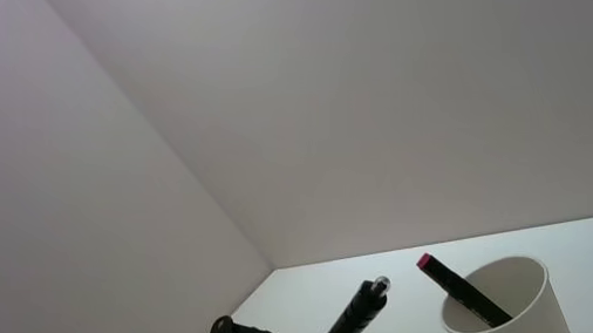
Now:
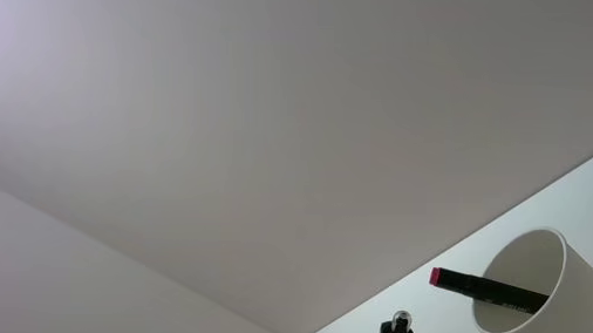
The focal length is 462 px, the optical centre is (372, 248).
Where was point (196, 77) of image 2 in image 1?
out of view
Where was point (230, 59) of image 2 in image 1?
out of view
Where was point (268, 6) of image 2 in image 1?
out of view
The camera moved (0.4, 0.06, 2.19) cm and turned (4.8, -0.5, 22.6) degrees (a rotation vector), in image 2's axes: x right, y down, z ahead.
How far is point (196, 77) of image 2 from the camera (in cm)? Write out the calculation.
Match in image 1: out of view, so can't triangulate
Depth by eye ≈ 50.8 cm
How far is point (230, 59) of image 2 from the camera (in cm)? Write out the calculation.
Match in image 1: out of view, so can't triangulate
Depth by eye ≈ 48.1 cm
